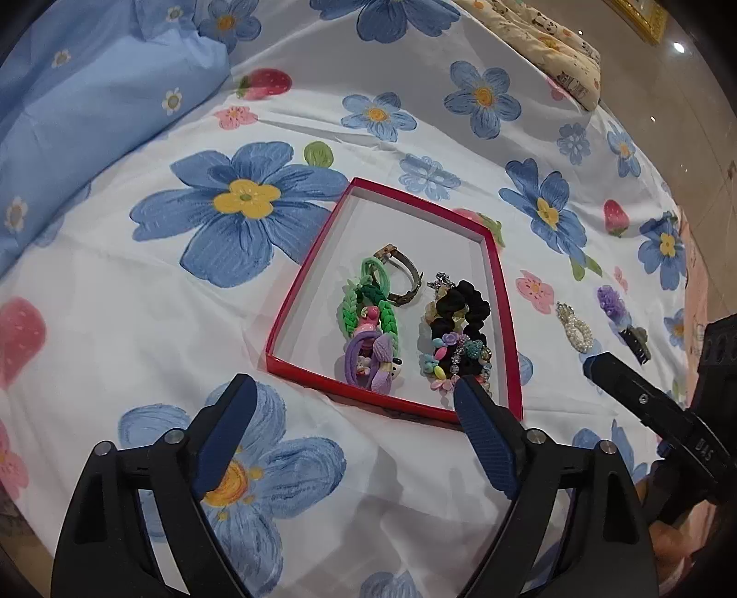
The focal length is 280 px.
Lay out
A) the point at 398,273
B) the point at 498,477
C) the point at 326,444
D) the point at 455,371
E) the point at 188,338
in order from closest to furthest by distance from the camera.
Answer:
the point at 498,477 → the point at 326,444 → the point at 188,338 → the point at 455,371 → the point at 398,273

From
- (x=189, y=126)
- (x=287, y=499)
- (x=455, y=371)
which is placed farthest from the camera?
(x=189, y=126)

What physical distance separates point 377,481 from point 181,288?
0.204m

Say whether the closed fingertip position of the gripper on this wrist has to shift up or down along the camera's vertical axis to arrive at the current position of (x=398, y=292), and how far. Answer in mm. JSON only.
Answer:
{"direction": "up", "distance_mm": 45}

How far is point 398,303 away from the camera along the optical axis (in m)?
0.276

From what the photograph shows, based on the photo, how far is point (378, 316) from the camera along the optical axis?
23.5cm

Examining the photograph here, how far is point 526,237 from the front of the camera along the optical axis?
0.425 meters

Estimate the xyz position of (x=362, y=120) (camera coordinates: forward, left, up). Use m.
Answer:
(0.448, -0.013, 0.337)

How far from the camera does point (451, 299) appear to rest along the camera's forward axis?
9.51 inches

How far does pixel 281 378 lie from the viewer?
190mm

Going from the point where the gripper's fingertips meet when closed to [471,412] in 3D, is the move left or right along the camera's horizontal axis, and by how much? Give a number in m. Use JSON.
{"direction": "right", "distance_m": 0.044}

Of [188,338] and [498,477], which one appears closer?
[498,477]

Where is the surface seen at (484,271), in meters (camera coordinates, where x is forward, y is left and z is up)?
(0.350, -0.171, 0.042)

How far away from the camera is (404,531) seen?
0.119 m

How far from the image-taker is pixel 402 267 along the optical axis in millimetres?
312

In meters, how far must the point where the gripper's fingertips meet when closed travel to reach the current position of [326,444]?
0.046

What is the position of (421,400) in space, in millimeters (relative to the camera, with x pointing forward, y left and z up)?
(216, -53, -79)

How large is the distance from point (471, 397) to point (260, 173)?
367 mm

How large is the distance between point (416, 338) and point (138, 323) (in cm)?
24.2

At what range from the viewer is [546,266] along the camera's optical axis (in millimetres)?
391

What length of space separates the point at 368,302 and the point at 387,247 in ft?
0.238

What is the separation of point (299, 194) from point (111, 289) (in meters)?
0.246

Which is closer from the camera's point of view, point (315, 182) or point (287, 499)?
point (287, 499)

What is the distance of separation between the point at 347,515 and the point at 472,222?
38.3 cm

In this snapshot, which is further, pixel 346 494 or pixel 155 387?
pixel 155 387

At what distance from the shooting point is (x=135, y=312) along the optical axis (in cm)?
18.3

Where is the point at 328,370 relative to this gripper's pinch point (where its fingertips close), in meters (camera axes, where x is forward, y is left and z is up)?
(0.083, 0.020, -0.017)
